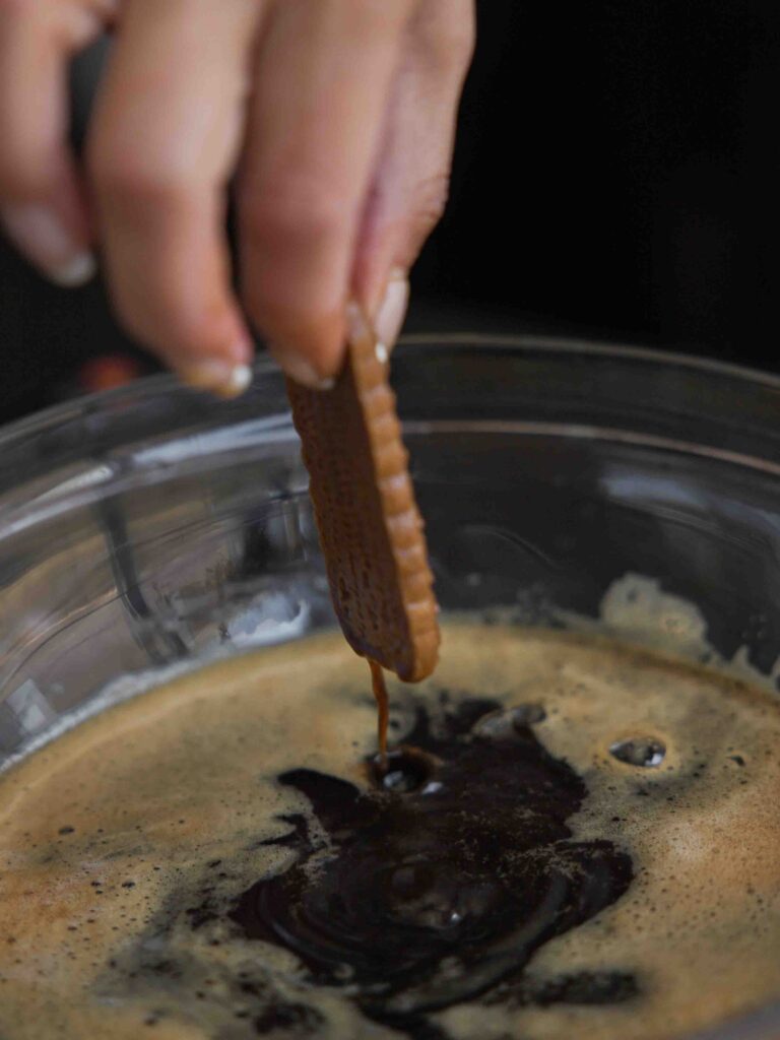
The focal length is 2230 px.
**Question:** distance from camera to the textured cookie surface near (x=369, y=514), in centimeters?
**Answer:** 33.4

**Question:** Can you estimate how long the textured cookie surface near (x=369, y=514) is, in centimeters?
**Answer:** 5.6

